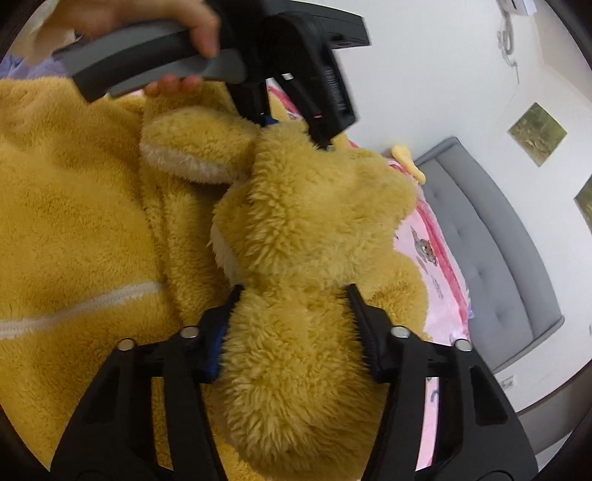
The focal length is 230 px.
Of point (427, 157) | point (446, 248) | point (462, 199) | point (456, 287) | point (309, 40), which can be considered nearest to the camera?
point (309, 40)

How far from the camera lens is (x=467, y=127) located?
1.238 m

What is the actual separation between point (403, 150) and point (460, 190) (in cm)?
47.6

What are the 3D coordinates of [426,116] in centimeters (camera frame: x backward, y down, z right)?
(-115.8, -76.6, 84.1)

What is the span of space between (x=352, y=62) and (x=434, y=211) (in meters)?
0.999

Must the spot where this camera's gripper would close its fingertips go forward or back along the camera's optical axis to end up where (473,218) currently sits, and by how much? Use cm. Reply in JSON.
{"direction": "forward", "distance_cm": 96.6}

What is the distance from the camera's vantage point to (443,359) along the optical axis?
65mm

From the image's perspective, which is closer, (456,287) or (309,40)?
(309,40)

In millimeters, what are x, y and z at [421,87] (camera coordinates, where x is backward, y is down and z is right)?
(-973, -854, 727)

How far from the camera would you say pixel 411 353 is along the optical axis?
0.065 m

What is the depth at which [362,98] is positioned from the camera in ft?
3.358

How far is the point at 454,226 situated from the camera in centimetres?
115.2

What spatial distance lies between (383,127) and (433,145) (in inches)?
20.78

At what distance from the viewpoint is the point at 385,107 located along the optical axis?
108.6 centimetres

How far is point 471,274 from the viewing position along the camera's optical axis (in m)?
0.993

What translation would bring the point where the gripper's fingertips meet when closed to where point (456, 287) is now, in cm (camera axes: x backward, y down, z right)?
(-69.3, 19.6, 71.8)

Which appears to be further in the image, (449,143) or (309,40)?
(449,143)

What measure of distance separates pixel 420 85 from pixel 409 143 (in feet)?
1.462

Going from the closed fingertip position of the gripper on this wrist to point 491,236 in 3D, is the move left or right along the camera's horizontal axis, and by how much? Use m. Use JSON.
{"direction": "right", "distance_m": 1.161}

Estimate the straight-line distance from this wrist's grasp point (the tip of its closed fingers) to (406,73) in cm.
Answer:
133.1

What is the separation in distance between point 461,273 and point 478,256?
152 millimetres

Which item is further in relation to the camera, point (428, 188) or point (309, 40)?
point (428, 188)

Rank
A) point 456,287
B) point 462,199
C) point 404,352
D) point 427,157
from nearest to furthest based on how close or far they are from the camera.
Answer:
point 404,352
point 456,287
point 462,199
point 427,157

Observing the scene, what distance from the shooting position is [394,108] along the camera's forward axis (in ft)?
3.603

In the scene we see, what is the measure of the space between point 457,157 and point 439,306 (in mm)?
1272

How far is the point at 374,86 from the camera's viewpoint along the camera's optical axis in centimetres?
96.3

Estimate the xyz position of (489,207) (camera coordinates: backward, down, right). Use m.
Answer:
(-1.047, -0.177, 1.220)
